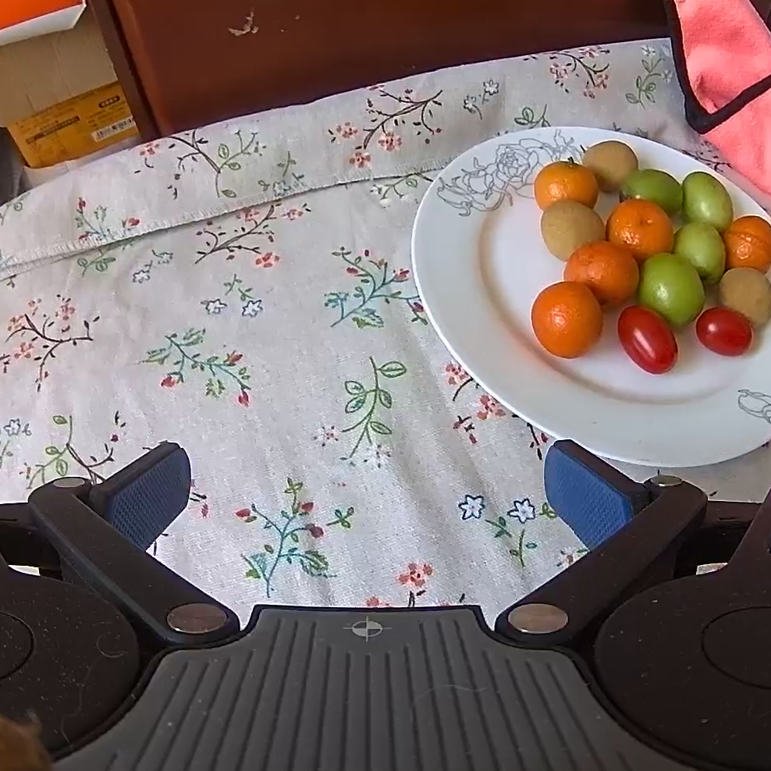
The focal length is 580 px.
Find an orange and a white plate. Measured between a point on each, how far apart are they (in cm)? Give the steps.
Orange: pixel (565, 316), depth ≈ 21.1 cm
White plate: pixel (483, 264), depth ≈ 25.6 cm
Offset across the image ≈ 3.2 cm
Depth offset = 25.6 - 21.1 = 4.5 cm
Distance = sqrt(offset across the image^2 + depth offset^2) = sqrt(3.2^2 + 4.5^2) = 5.5 cm
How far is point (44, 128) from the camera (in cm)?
41.5
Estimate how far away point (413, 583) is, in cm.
18.5
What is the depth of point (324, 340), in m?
0.244
